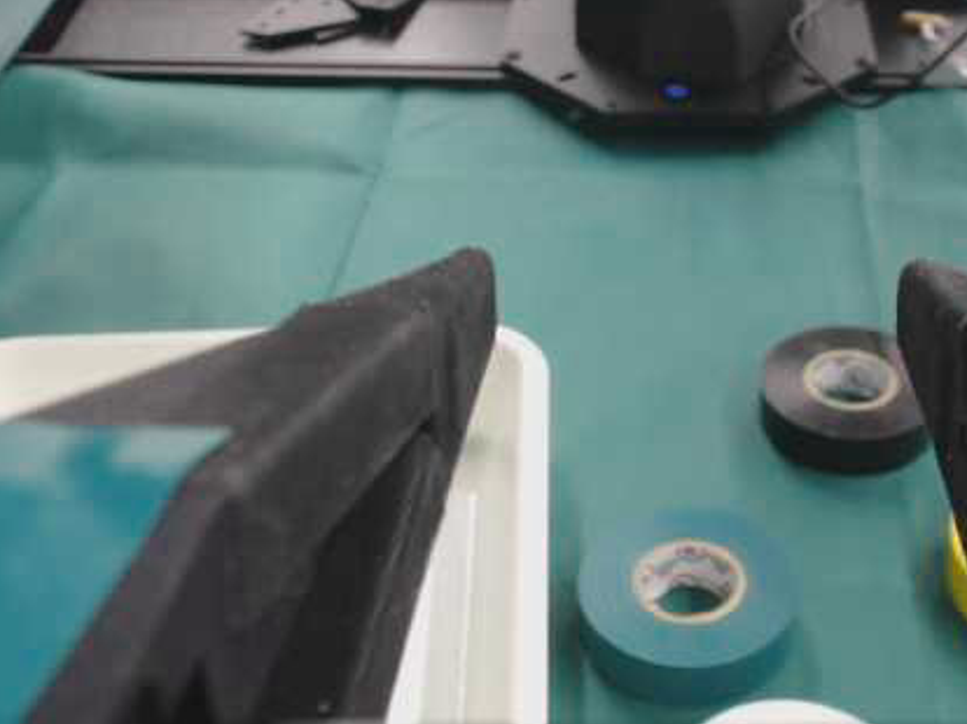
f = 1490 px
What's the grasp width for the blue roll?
~70 mm
